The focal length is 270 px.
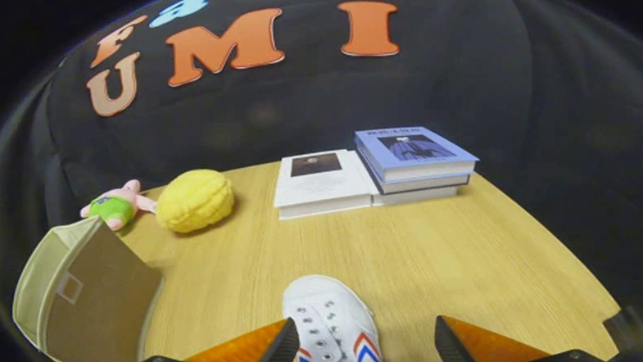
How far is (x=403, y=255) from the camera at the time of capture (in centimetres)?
33.5

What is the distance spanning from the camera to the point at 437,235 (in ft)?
1.195

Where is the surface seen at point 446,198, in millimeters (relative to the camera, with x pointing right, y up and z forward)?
(225, -31, 452)

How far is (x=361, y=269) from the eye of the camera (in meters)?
0.323

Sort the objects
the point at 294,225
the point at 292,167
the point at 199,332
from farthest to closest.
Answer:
the point at 292,167, the point at 294,225, the point at 199,332

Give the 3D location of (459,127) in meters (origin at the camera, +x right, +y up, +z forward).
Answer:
(0.445, 0.227, 0.805)

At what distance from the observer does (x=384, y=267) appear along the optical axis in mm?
322

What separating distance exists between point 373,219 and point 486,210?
0.669ft

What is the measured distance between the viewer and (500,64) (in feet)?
2.149

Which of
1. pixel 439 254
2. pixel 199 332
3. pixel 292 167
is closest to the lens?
pixel 199 332

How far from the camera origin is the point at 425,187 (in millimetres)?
439

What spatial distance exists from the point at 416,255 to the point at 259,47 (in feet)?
2.446

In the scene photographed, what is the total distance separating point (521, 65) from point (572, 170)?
0.435 meters

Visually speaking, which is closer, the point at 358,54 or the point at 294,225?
the point at 294,225

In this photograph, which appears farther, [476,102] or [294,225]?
[476,102]

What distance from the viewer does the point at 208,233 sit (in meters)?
0.455

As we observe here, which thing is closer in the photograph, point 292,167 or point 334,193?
point 334,193

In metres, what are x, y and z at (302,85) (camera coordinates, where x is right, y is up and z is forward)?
(-0.065, 0.330, 0.760)

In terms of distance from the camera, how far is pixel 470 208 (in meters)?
0.417

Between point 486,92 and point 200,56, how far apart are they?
0.895 meters

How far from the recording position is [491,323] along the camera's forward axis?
0.203 m

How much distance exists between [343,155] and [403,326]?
1.589 feet

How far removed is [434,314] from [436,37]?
2.758ft
